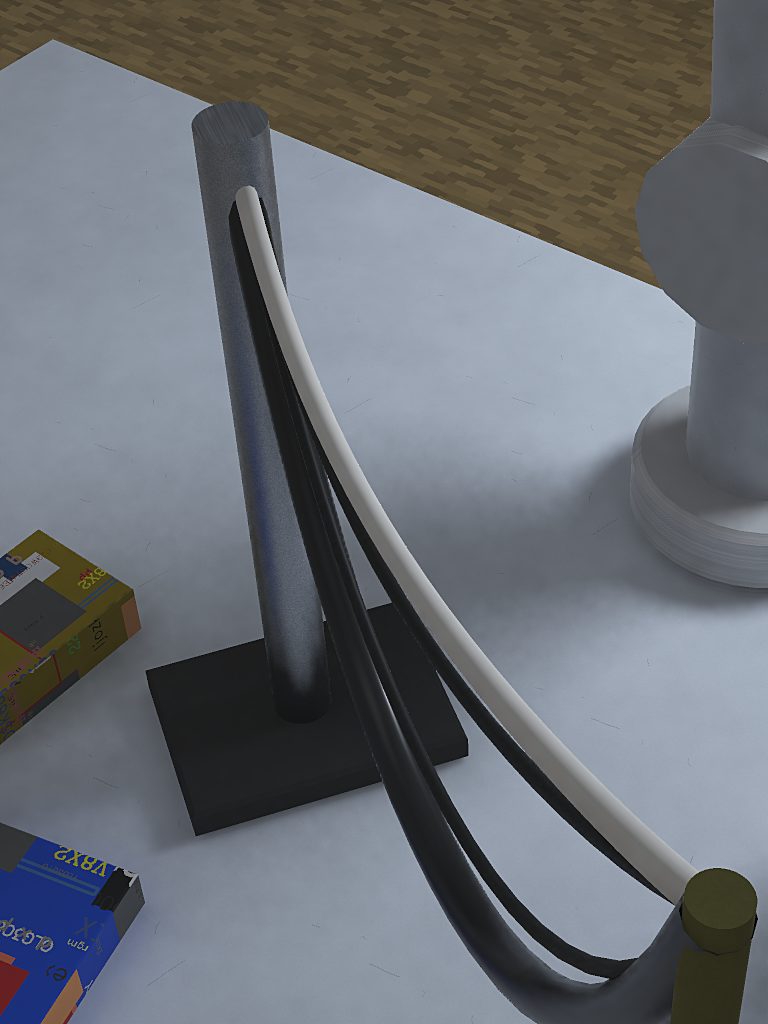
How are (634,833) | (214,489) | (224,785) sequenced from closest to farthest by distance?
1. (634,833)
2. (224,785)
3. (214,489)

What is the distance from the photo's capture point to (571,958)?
1.397 feet

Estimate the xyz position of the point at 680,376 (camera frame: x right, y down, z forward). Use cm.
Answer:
(15.3, -7.0, 95.6)

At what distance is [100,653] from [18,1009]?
18.9 cm

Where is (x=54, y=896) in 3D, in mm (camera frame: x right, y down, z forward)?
(-128, 149, 720)

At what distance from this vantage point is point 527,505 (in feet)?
2.931

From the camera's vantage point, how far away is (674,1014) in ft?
1.114

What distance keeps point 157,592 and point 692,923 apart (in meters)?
0.572

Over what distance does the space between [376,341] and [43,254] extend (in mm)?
212

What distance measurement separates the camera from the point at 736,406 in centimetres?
80.7

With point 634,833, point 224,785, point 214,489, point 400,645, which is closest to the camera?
point 634,833

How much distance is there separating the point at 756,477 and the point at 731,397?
0.146 feet

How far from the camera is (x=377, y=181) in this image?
43.21 inches

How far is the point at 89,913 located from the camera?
2.343 feet

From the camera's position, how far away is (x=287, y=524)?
27.67 inches

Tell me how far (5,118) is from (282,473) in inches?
22.59

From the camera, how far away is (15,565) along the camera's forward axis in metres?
0.842

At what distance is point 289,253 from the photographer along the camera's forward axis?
3.446 feet

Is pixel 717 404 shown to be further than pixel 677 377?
No

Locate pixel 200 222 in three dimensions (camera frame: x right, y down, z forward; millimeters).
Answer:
(-107, -168, 1077)

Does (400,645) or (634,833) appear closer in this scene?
(634,833)

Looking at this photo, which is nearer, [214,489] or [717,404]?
[717,404]

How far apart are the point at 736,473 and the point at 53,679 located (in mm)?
317
